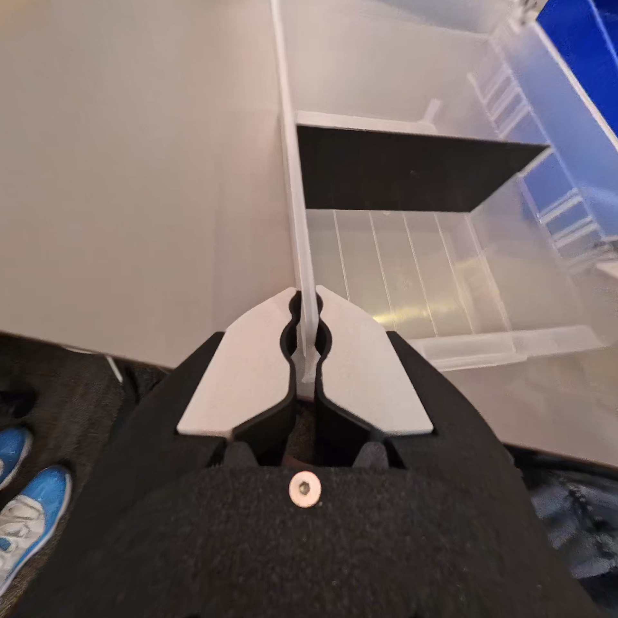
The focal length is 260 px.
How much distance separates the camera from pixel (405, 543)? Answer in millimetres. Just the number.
42
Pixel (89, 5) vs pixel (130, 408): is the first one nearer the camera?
Yes
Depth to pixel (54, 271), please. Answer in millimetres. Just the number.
184
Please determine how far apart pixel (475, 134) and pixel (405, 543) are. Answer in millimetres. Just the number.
331
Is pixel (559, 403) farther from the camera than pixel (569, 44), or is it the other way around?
pixel (569, 44)
